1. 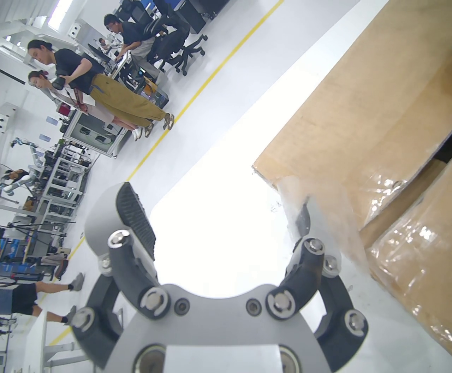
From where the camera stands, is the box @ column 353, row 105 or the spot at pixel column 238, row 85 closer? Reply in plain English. The box @ column 353, row 105.
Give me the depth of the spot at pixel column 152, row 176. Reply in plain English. Approximately 207.4 cm.
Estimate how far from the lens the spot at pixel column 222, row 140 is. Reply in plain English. I'd estimate 49.9 cm.
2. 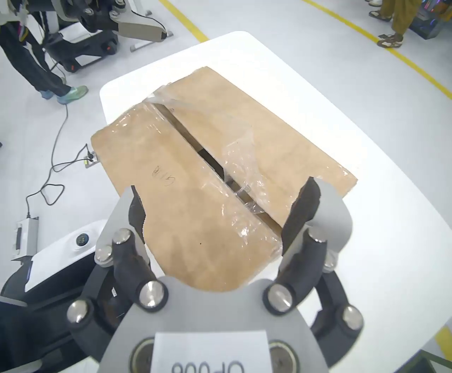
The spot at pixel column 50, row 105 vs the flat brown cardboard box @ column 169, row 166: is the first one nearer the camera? No
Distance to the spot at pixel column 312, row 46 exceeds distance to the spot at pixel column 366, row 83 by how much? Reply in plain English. Something like 22.8 cm.
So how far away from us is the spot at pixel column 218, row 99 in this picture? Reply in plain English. Around 27.3 cm.
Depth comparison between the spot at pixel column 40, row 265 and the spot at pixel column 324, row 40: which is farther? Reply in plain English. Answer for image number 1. The spot at pixel column 40, row 265 is more distant.
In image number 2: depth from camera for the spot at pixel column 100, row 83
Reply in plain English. The spot at pixel column 100, row 83 sits about 156.2 cm away.
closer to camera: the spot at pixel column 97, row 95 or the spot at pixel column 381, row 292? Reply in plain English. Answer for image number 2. the spot at pixel column 381, row 292
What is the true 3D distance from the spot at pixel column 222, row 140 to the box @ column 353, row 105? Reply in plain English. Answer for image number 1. Straight line: 37.9 cm.
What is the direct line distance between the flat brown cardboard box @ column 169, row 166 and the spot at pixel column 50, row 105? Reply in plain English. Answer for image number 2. roughly 214.2 cm
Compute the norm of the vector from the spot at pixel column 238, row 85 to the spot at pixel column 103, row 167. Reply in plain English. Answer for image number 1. Around 344.1 cm, point to point.
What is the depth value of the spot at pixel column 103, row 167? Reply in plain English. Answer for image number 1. Close to 363.4 cm.
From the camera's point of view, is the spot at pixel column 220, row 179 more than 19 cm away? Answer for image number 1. Yes
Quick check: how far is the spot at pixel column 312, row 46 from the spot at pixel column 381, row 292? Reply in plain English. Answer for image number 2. About 199.3 cm apart.
